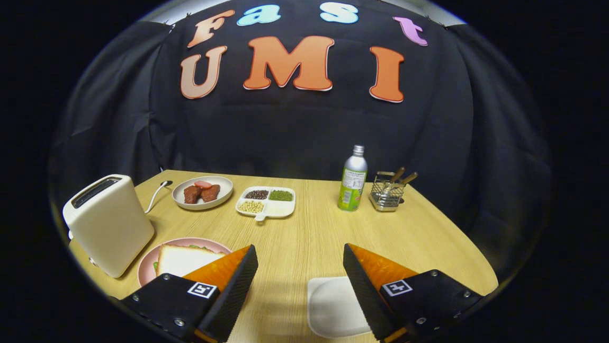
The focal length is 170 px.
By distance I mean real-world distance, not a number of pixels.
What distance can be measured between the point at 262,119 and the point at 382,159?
1.857 ft

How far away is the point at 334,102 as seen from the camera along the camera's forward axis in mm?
653

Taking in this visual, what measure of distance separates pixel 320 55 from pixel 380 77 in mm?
271

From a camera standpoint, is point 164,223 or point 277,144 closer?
point 164,223

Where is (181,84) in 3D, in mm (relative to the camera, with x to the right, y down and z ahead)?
(-671, -566, 655)

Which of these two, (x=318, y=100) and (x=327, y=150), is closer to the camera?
(x=318, y=100)

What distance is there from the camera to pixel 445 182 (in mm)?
698

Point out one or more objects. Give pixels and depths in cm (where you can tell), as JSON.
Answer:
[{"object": "square black-and-white marker", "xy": [204, 290], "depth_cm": 5.7}, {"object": "flat dark mounting plate", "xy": [433, 297]}]

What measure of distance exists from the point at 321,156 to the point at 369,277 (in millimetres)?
687

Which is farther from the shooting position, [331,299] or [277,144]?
[277,144]

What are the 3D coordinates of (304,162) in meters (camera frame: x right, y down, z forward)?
(0.001, -0.046, 0.769)

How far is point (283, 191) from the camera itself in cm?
57.1

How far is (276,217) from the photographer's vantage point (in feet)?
1.469

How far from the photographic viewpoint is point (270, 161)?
785 mm

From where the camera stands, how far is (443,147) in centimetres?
64.1

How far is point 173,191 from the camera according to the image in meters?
0.446

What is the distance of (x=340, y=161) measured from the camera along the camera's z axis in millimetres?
753

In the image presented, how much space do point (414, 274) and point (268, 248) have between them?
318 mm
